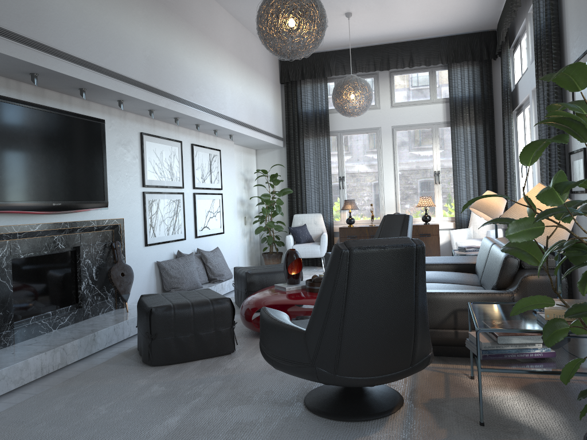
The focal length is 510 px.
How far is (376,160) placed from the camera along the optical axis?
773 cm

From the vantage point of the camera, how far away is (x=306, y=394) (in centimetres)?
256

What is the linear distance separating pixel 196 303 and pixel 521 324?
195 cm

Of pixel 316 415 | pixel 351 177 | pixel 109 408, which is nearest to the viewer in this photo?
pixel 316 415

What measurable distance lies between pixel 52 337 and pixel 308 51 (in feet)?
8.70

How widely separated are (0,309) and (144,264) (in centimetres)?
169

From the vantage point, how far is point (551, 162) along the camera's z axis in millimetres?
4210

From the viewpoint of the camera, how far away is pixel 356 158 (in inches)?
308

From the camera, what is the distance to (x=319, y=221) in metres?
7.68

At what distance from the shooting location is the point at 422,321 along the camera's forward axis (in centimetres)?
211

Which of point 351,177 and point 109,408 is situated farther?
point 351,177

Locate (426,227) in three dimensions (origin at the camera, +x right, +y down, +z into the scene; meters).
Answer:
(1.85, 0.38, 7.04)

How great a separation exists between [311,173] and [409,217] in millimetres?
2739

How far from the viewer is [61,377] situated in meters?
3.04

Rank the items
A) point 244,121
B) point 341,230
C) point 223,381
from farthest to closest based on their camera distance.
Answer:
1. point 341,230
2. point 244,121
3. point 223,381

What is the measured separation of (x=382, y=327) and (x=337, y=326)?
7.4 inches

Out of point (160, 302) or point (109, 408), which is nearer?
point (109, 408)

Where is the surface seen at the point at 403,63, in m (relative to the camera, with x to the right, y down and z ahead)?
(1.61, -2.00, 7.43)

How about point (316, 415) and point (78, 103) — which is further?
point (78, 103)

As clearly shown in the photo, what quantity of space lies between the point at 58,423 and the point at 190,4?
4.08 metres

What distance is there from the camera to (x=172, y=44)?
4.73m

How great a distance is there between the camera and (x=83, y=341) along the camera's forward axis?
11.1 feet

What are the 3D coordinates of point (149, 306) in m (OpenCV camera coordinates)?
(-0.92, 0.68, 3.24)
